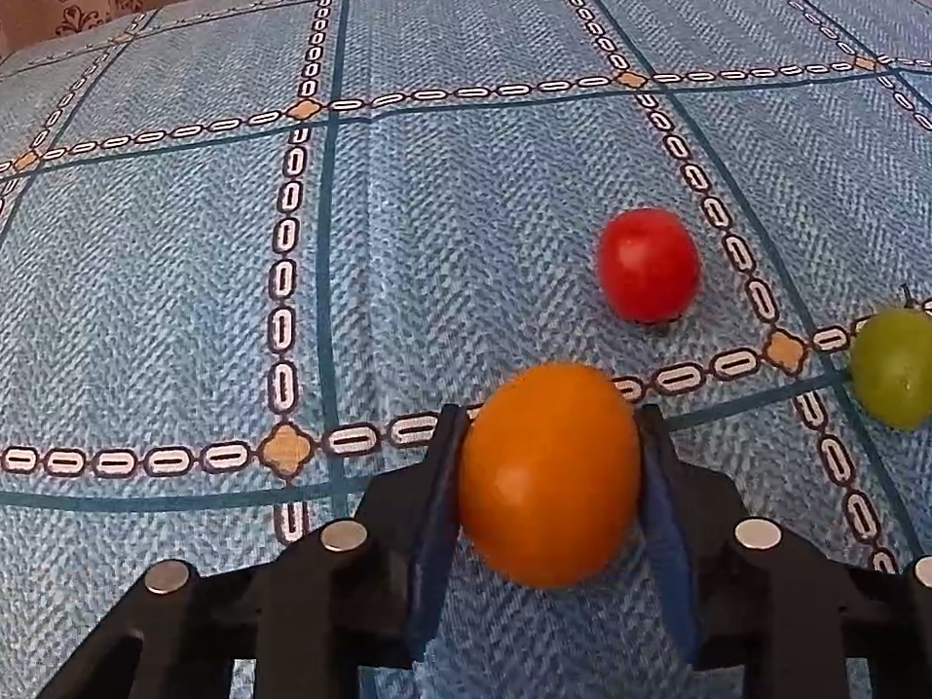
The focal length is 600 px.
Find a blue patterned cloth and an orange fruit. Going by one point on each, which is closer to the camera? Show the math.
Blue patterned cloth: pixel (170, 275), depth ~ 14.8 cm
Orange fruit: pixel (549, 455), depth ~ 9.7 cm
Depths: 9.7 < 14.8
Closer to the camera: orange fruit
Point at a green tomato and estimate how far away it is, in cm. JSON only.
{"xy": [901, 354], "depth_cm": 12.6}
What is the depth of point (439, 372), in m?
0.137
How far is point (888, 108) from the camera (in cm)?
22.4
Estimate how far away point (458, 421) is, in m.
0.112
